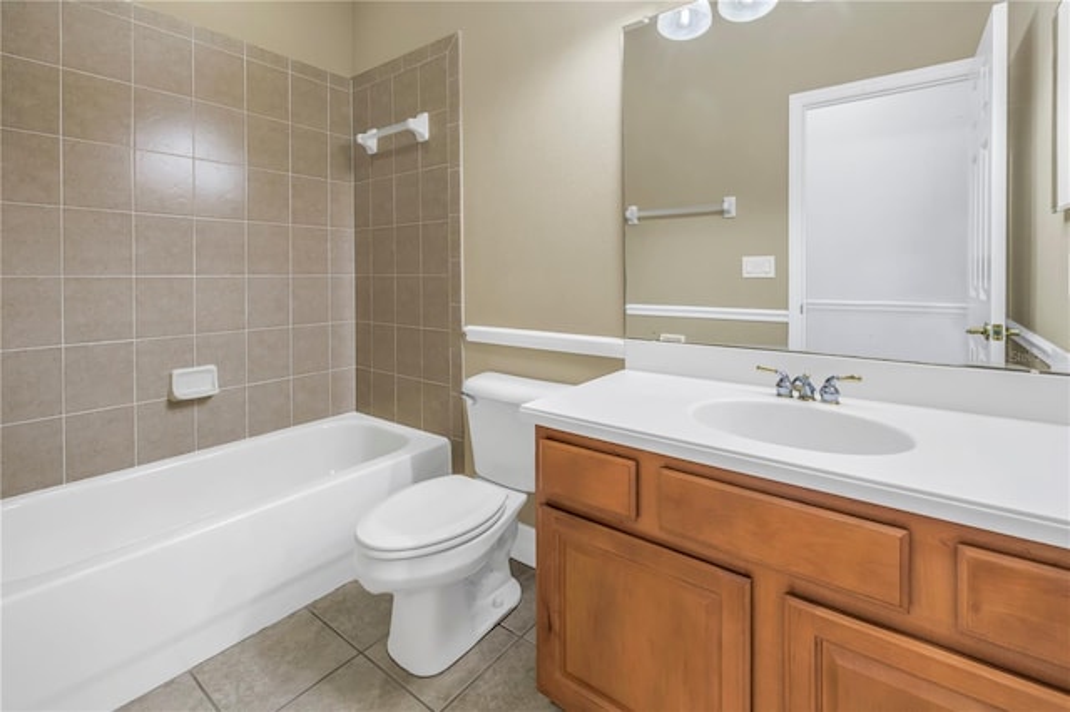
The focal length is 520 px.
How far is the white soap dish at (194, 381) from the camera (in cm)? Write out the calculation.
Edges: (169, 383), (219, 383)
Actual span ≈ 20.5 cm
Span in pixels = 219 - 169 = 50 px
Depth = focal length · actual span / span in pixels = 520 · 20.5 / 50 = 213.2 cm
